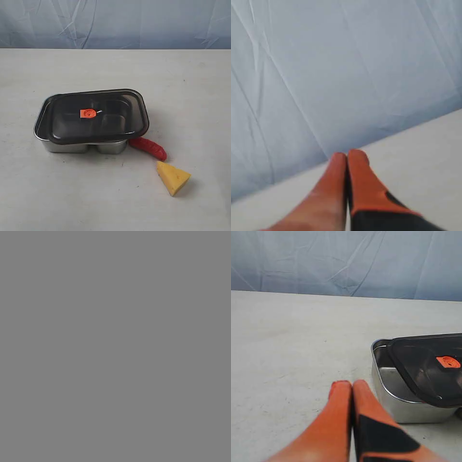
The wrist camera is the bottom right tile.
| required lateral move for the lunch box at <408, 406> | right |
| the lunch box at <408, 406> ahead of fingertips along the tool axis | 17.8 cm |
